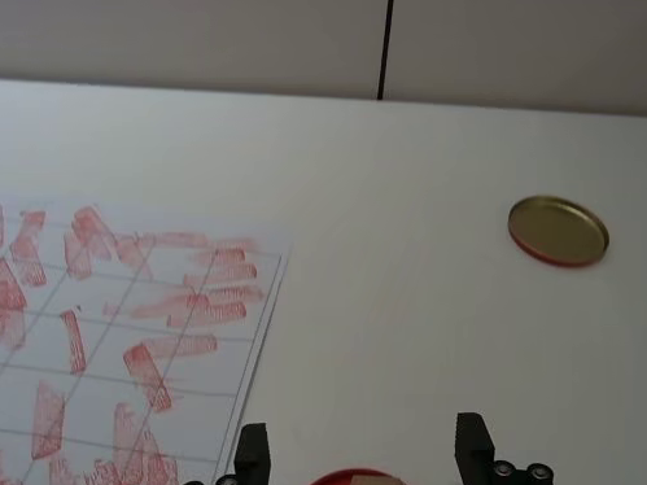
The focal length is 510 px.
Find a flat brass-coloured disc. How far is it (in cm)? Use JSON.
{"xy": [559, 231], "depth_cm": 33.2}
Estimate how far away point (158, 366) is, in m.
0.252
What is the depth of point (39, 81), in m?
0.427
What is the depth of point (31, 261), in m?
0.290
